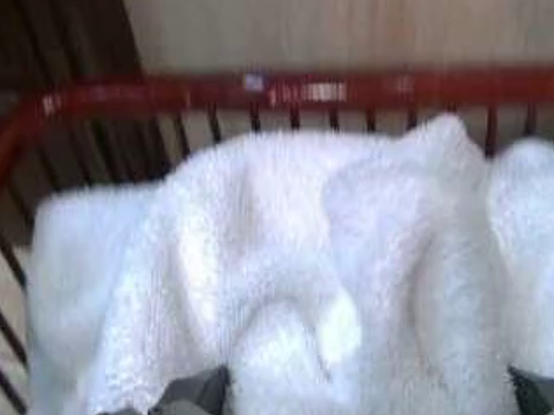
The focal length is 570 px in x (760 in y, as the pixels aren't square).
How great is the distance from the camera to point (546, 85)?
9.34 inches

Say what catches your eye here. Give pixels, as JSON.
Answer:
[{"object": "towel", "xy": [472, 273]}]

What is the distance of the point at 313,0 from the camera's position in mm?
299

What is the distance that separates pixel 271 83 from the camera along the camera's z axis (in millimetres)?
265

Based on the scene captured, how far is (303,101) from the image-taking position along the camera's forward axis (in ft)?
0.86

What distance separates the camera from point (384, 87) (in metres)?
0.25

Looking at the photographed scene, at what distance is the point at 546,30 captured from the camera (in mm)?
266

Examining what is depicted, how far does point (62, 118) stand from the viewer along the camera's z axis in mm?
283
